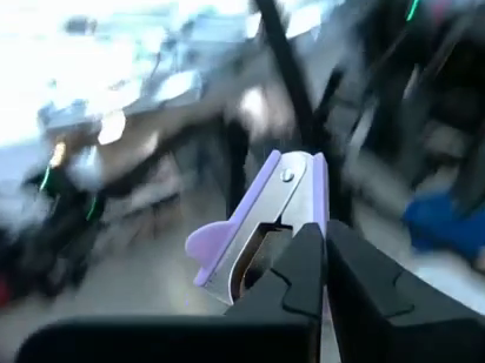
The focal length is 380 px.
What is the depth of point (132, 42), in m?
3.654
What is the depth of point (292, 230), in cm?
11.9
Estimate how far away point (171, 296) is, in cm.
330.5
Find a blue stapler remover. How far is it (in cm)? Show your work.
Pixel: (284, 203)
Opposite edges: (204, 287), (326, 165)
Size in pixels = sqrt((326 - 204)^2 + (287 - 165)^2) = 173 px
Real size ≈ 5.5 cm
Depth = focal length * real size / size in pixels = 380 * 5.5 / 173 = 12.1 cm
